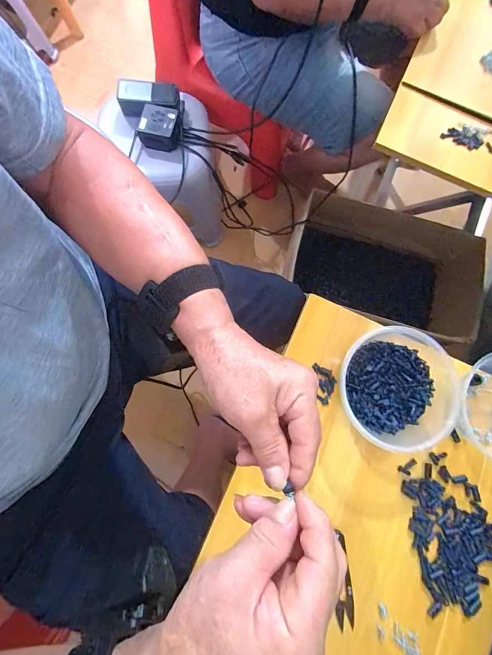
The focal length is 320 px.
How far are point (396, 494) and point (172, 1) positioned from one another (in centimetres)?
106.3

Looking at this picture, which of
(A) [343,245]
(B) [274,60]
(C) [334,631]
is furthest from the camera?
(A) [343,245]

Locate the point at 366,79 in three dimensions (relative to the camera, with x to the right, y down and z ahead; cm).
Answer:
(24.3, -50.2, 62.3)

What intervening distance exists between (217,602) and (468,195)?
918 millimetres

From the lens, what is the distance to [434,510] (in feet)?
1.364

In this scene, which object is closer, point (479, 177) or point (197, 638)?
point (197, 638)

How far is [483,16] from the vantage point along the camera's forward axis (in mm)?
577

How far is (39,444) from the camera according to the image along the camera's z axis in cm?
27.7

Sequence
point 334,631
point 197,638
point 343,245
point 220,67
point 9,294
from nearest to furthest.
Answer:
1. point 197,638
2. point 9,294
3. point 334,631
4. point 220,67
5. point 343,245

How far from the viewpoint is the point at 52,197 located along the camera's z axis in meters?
0.261

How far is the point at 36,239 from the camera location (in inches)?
8.76

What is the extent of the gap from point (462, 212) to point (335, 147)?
0.580m

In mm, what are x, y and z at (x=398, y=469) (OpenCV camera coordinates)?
(194, 179, 424)

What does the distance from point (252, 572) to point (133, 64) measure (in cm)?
183.1

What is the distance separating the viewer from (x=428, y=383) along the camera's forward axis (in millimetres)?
420

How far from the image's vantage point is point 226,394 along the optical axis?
0.739 feet

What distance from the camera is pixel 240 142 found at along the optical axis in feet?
2.841

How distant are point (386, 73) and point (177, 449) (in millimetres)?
1023

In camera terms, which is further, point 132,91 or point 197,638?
point 132,91

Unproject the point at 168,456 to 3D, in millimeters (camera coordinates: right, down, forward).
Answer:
(-203, 334, 862)

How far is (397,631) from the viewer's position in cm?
39.2

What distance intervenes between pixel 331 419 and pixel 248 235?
69.2cm

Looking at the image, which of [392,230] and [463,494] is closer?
[463,494]
